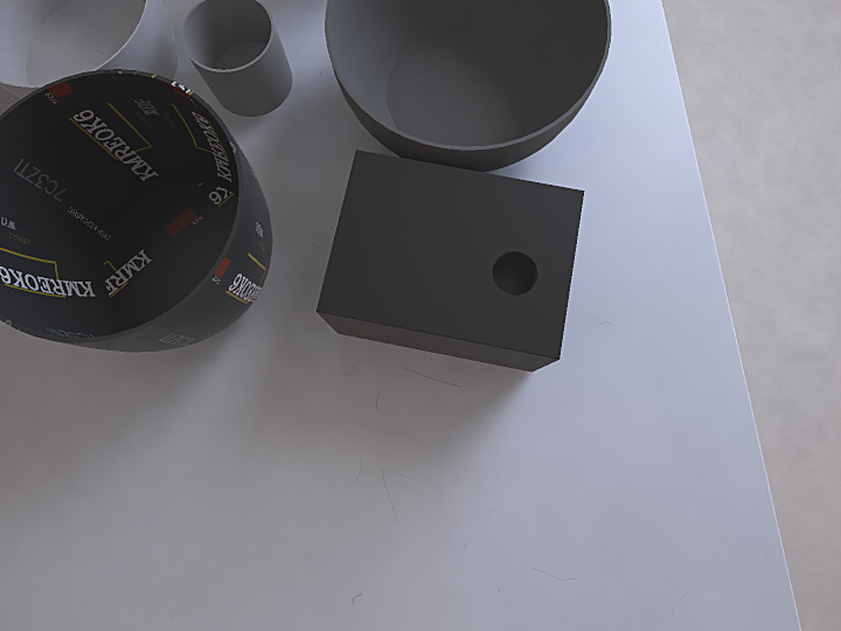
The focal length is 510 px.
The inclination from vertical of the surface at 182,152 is 15°.
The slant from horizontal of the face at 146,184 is 68°.
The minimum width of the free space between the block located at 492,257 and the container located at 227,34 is 9.0 centimetres.
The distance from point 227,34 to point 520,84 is 19.2 centimetres.
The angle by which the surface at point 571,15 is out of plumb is 17°.
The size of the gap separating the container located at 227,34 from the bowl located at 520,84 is 3.6 centimetres.
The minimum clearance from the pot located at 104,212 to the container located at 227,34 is 3.9 centimetres.
